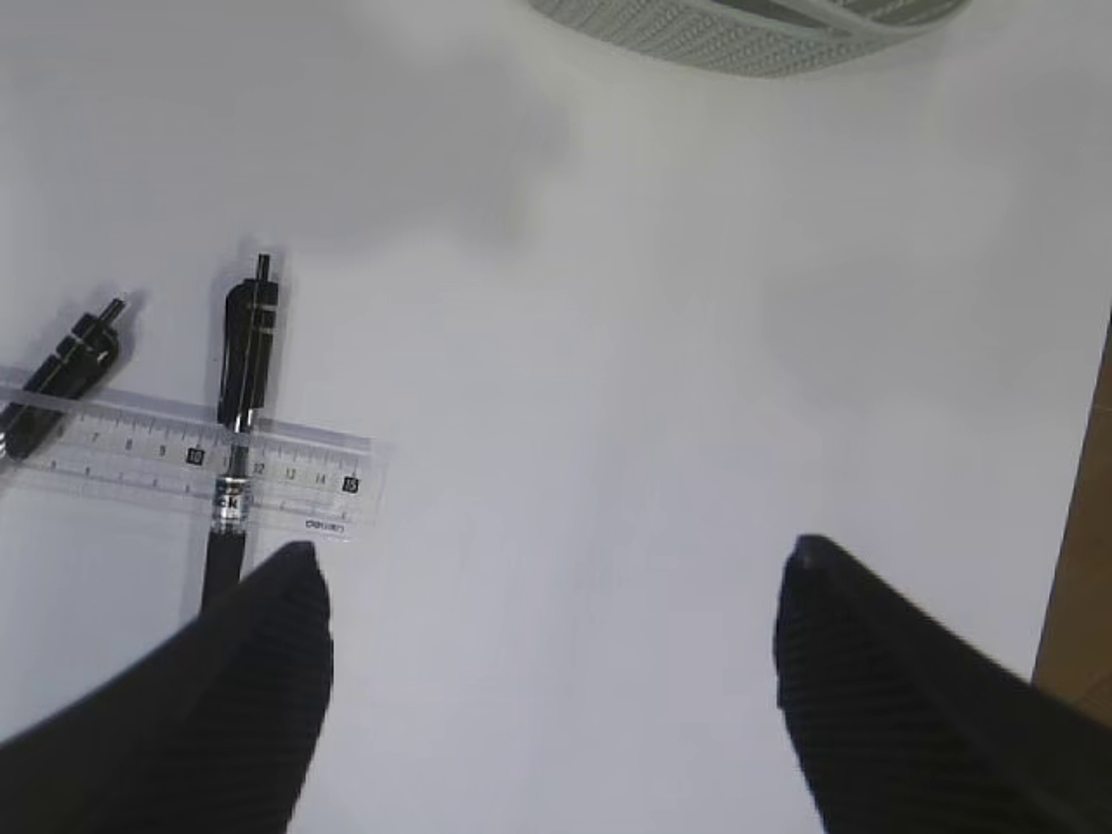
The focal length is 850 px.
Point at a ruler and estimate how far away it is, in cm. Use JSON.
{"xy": [122, 447], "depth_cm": 27.7}
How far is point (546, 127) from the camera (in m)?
0.314
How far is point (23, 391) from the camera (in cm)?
26.7
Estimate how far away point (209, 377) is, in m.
0.289
